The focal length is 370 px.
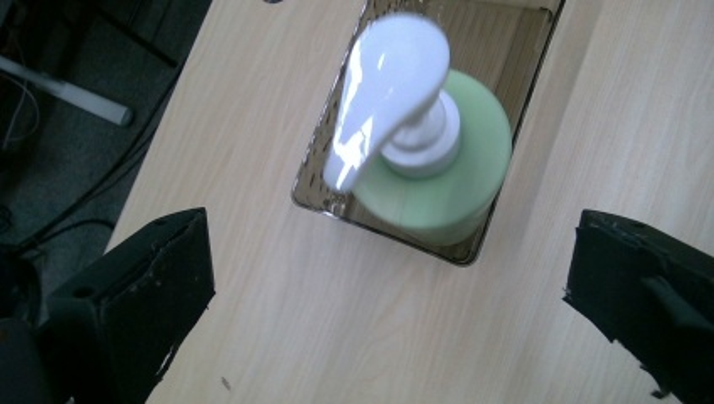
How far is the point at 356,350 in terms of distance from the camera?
348 mm

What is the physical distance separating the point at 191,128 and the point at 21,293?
132.7 centimetres

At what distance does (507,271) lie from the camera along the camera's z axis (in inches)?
12.73

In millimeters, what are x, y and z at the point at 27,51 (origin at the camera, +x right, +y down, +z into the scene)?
(-1300, -596, 1435)

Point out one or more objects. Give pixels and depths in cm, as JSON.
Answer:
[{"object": "bottle", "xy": [442, 180], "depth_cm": 16.2}, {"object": "bin", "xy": [509, 42], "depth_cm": 35.2}]

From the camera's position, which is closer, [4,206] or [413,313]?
[413,313]

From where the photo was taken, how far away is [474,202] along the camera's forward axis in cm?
16.1

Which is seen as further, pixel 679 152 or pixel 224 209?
pixel 224 209

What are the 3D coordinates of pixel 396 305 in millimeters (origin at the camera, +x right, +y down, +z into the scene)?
(37, 97, 344)

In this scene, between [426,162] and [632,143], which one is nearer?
[426,162]

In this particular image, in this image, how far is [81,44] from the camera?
144.2 centimetres

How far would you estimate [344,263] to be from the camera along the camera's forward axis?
1.194ft

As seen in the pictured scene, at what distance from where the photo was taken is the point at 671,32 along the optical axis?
319 mm

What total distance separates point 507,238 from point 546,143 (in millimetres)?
93

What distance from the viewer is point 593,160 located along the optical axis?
0.319 m

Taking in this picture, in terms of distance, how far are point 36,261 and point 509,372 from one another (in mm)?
1644

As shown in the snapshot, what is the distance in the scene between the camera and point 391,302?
346 mm

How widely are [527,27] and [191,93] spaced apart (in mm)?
386
